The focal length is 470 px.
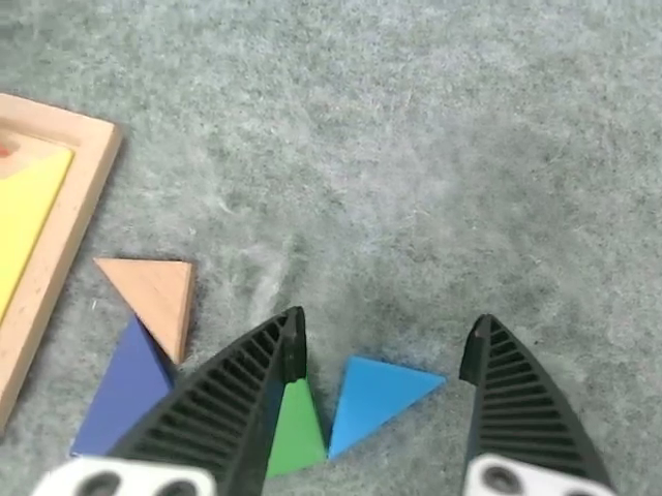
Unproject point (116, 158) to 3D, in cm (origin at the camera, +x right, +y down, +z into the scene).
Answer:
(-8.5, -3.4, 19.2)

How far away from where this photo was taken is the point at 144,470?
0.074 meters

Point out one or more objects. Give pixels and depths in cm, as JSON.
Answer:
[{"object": "light blue triangle", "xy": [378, 395], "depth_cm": 16.7}]

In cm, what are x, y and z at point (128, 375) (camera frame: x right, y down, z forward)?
(-6.9, 4.6, 16.4)

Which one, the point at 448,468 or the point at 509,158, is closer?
the point at 448,468

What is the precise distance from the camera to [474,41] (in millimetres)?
213

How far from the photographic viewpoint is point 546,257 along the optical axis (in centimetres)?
19.0

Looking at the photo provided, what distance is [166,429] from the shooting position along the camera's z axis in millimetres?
85

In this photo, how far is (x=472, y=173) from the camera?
0.648 feet

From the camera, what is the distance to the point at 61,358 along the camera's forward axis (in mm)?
173

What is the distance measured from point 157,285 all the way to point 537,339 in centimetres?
14.5

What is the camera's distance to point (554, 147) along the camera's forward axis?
0.662ft

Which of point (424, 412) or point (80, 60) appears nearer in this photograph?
point (424, 412)

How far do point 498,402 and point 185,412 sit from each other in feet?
0.201

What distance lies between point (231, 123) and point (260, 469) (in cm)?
14.3

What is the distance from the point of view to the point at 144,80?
200 mm

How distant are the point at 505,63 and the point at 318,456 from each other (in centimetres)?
18.1
